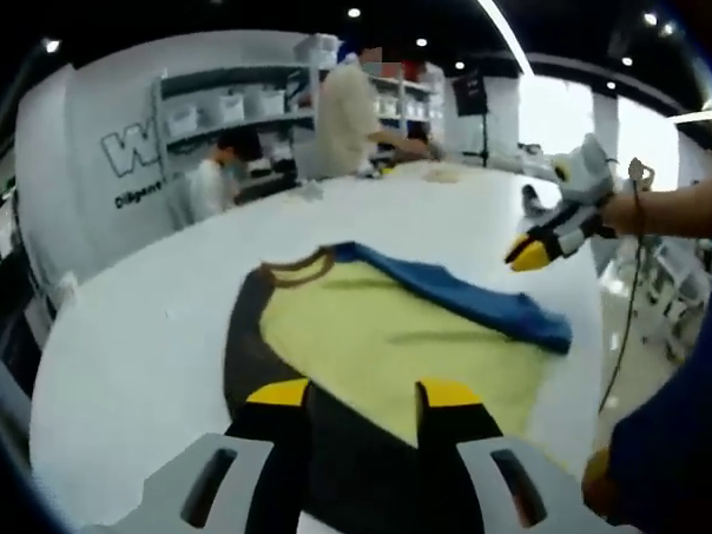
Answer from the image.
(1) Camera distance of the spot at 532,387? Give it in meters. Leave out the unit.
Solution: 0.160
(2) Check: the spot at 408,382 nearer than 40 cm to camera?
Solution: yes
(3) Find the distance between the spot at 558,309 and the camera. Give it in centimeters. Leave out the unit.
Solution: 22.8
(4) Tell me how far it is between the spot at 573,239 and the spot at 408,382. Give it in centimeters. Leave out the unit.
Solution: 23.9
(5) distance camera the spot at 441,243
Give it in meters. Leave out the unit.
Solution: 0.463
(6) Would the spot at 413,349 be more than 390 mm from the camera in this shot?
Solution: no
